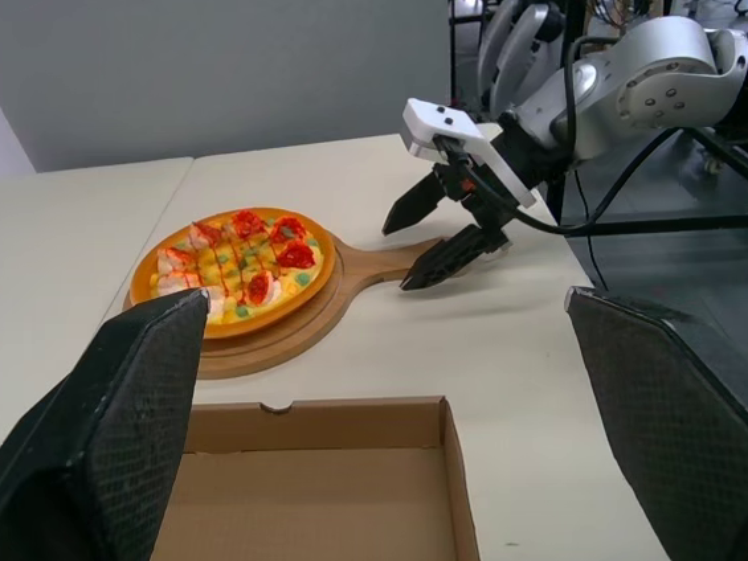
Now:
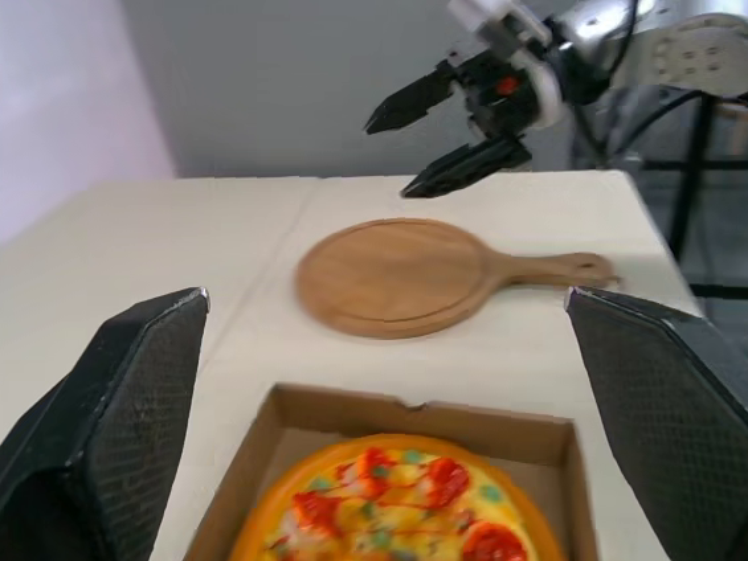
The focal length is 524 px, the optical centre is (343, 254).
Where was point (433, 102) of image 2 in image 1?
moved
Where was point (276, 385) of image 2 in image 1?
hidden
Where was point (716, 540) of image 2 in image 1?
on the gripper
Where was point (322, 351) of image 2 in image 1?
hidden
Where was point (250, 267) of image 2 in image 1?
[113, 267]
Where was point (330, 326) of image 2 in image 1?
hidden
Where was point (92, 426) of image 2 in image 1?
on the gripper
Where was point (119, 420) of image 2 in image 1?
on the gripper
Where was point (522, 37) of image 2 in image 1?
moved
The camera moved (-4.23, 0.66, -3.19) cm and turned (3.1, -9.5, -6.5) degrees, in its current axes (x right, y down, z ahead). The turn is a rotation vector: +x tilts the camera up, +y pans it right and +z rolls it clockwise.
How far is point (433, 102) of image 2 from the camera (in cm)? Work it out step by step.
In image 1: it moved, so can't triangulate
Estimated depth ≈ 40.9 cm
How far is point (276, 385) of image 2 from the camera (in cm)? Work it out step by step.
In image 1: hidden, so can't triangulate
Estimated depth ≈ 36.5 cm
